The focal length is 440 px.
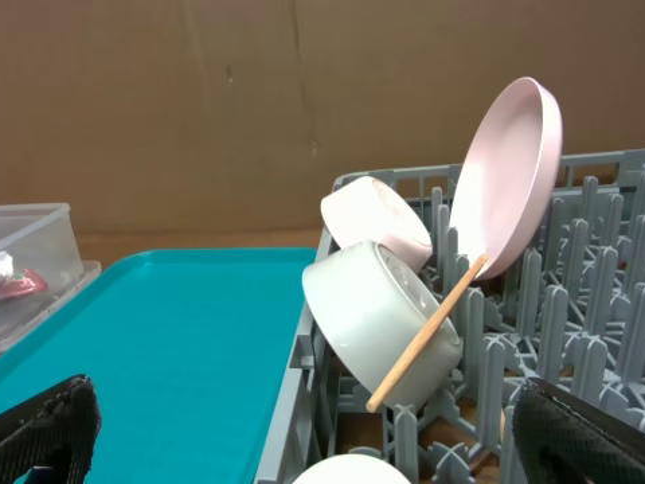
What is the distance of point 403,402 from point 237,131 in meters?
0.470

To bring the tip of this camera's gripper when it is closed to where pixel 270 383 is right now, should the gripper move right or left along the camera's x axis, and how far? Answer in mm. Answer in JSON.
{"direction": "left", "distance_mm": 39}

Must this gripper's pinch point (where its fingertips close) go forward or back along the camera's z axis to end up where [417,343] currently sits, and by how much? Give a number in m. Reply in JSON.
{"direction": "forward", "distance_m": 0.123}

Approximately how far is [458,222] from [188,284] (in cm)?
32.6

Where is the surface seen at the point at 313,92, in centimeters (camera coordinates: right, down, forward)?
(-1.2, -19.6, 56.9)

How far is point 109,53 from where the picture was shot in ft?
1.964

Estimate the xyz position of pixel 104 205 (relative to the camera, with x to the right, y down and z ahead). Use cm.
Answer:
(-36.9, -6.2, 71.9)

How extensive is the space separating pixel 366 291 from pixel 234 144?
43.5cm

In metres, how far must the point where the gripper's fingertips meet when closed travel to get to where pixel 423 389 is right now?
0.181

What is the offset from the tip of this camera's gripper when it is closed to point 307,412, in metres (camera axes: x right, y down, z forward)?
(-0.005, 0.061, 0.151)

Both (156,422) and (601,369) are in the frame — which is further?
(156,422)

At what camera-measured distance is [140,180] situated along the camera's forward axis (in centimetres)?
68.2

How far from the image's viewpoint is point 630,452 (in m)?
0.065

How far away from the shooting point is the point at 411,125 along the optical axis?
0.565 meters

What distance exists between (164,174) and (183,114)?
103mm

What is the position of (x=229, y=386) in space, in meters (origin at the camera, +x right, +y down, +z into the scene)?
(-0.079, 0.122, 0.366)

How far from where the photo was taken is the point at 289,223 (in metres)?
0.663

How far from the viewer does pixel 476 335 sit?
31.5 cm

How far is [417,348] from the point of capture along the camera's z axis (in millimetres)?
215

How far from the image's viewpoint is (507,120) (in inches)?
16.47

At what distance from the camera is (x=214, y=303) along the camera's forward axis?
1.604ft

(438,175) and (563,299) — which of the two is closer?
(563,299)

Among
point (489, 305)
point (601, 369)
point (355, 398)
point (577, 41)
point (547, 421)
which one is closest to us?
point (547, 421)

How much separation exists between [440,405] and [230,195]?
0.453 metres

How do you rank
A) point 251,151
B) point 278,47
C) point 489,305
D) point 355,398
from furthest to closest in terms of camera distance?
point 251,151 > point 278,47 > point 489,305 > point 355,398

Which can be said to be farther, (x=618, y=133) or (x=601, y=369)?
(x=618, y=133)

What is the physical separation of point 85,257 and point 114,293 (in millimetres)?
165
